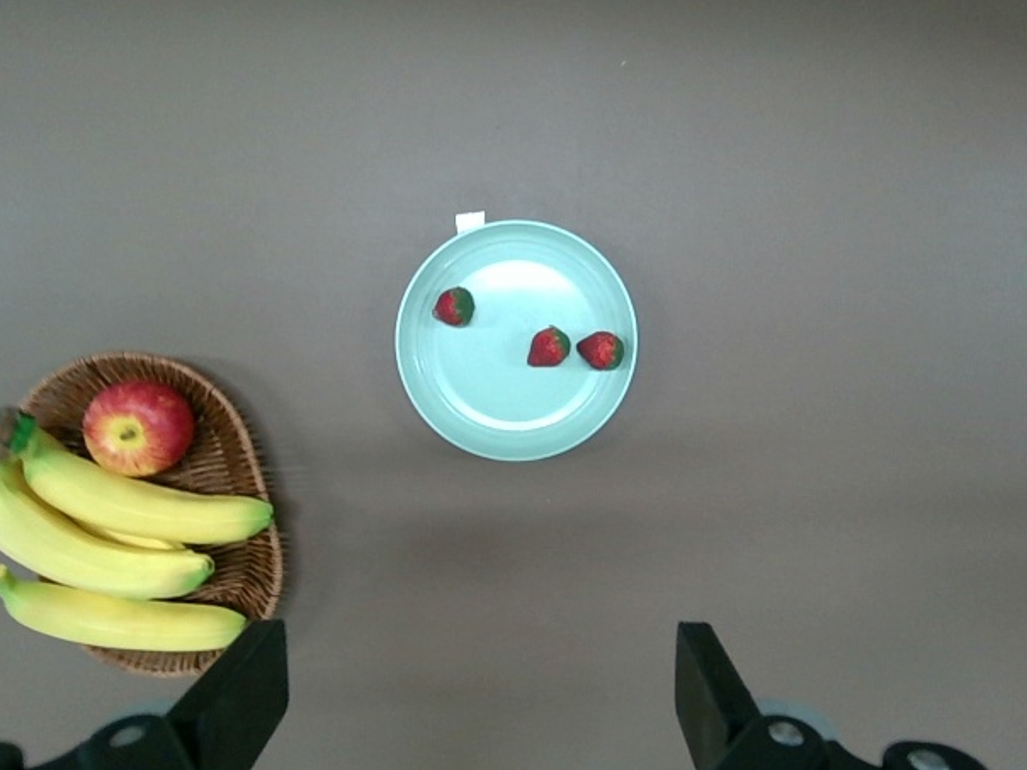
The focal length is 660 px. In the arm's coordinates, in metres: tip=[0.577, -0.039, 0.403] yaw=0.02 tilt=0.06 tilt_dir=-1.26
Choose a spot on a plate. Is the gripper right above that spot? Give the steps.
Plate: pixel (505, 405)
Spot straight below the gripper: (506, 393)
Error right in the image: about 0.000 m
Error up in the image: about -0.010 m
Image right, in the arm's axes = (cos(yaw), sin(yaw)) = (cos(0.02), sin(0.02)) = (1.000, 0.020)
Image up, in the arm's axes = (-sin(yaw), cos(yaw)) = (-0.020, 1.000)
Move = error right * image right + error up * image up = 0.000 * (1.000, 0.020) + (-0.010) * (-0.020, 1.000) = (0.000, -0.010) m
Target = tip + move = (0.577, -0.039) + (0.000, -0.010) = (0.577, -0.049) m
Length of the move = sqrt(0.000^2 + (-0.010)^2) = 0.010 m
Lined up (within 0.02 m)? 0.010 < 0.02, so yes
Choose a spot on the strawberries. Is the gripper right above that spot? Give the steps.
Strawberries: pixel (454, 306)
Spot straight below the gripper: (506, 393)
Error right in the image: about -0.039 m
Error up in the image: about 0.074 m
Image right, in the arm's axes = (cos(yaw), sin(yaw)) = (cos(0.02), sin(0.02)) = (1.000, 0.020)
Image up, in the arm's axes = (-sin(yaw), cos(yaw)) = (-0.020, 1.000)
Move = error right * image right + error up * image up = -0.039 * (1.000, 0.020) + 0.074 * (-0.020, 1.000) = (-0.040, 0.073) m
Target = tip + move = (0.577, -0.039) + (-0.040, 0.073) = (0.537, 0.034) m
Length of the move = sqrt((-0.040)^2 + 0.073^2) = 0.083 m
Lined up (within 0.02 m)? 0.083 >= 0.02, so no
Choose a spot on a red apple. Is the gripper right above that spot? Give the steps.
Red apple: pixel (138, 429)
Spot straight below the gripper: (506, 393)
Error right in the image: about -0.282 m
Error up in the image: about -0.013 m
Image right, in the arm's axes = (cos(yaw), sin(yaw)) = (cos(0.02), sin(0.02)) = (1.000, 0.020)
Image up, in the arm's axes = (-sin(yaw), cos(yaw)) = (-0.020, 1.000)
Move = error right * image right + error up * image up = -0.282 * (1.000, 0.020) + (-0.013) * (-0.020, 1.000) = (-0.282, -0.019) m
Target = tip + move = (0.577, -0.039) + (-0.282, -0.019) = (0.295, -0.058) m
Length of the move = sqrt((-0.282)^2 + (-0.019)^2) = 0.283 m
Lined up (within 0.02 m)? 0.283 >= 0.02, so no
